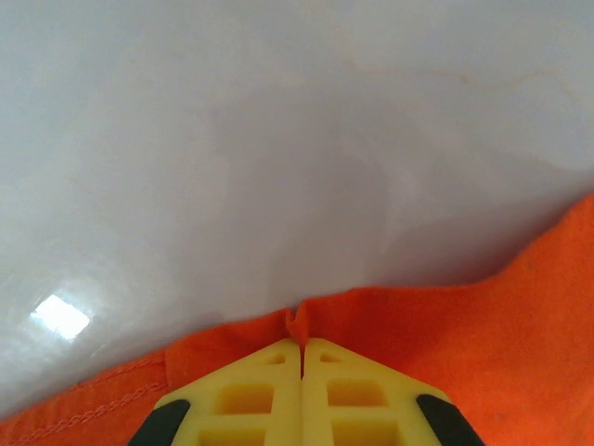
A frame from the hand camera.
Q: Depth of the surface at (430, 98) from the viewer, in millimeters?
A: Roughly 82 millimeters.
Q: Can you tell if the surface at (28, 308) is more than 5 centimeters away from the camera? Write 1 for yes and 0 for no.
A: 1
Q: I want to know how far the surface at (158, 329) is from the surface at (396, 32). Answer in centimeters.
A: Roughly 8.9 centimeters.
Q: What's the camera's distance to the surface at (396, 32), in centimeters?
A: Roughly 7.8 centimeters.
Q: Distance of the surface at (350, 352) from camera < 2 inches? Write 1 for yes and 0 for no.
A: 0
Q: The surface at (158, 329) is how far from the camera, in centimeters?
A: Roughly 9.1 centimeters.
